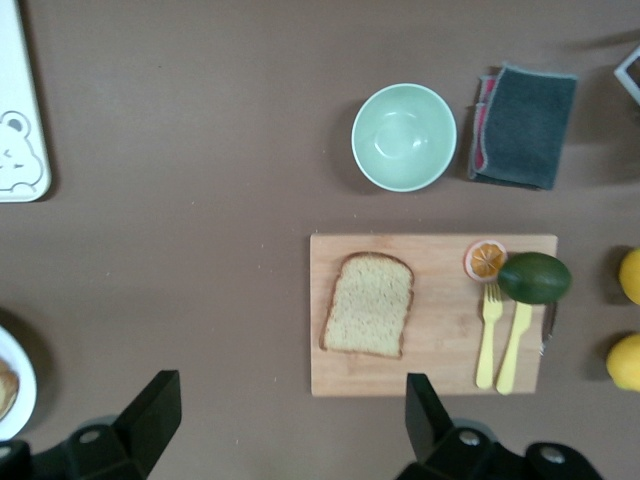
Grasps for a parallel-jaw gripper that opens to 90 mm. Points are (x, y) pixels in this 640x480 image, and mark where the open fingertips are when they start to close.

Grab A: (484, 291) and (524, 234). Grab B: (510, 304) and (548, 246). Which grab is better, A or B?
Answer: B

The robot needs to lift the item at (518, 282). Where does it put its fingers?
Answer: [[529, 306], [532, 244]]

